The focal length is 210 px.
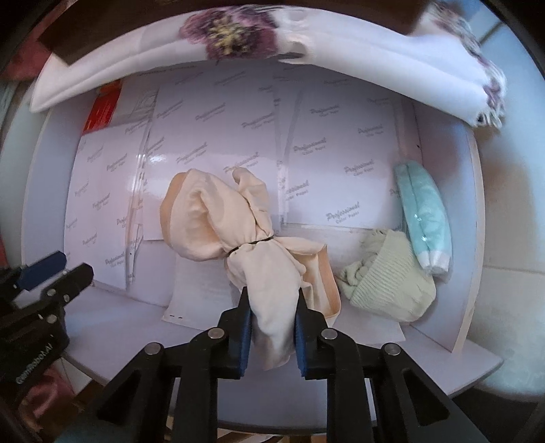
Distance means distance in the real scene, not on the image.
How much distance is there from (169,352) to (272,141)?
18.8cm

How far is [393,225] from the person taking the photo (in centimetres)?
19.1

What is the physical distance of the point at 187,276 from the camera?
19.1 cm

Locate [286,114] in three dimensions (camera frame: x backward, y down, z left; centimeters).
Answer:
(-18.9, -12.0, -1.9)

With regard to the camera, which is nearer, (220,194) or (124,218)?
(220,194)

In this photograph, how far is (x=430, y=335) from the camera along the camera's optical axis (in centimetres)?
15.6

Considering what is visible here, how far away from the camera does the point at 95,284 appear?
192mm

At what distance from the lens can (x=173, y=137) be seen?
0.188 metres

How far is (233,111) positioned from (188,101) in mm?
55

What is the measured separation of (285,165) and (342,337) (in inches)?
6.20

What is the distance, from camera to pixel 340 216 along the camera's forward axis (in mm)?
191

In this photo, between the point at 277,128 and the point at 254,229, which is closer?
the point at 254,229

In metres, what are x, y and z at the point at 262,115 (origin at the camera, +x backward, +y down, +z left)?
(-0.188, -0.118, 0.005)

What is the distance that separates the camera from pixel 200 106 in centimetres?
18.7

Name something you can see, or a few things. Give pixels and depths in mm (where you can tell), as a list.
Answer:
- folded mint towel [422, 218]: 151 mm
- white flower-printed cloth [238, 44]
- thin black band [253, 243]

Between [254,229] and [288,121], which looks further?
[288,121]

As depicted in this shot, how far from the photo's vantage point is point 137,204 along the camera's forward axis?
0.189 m
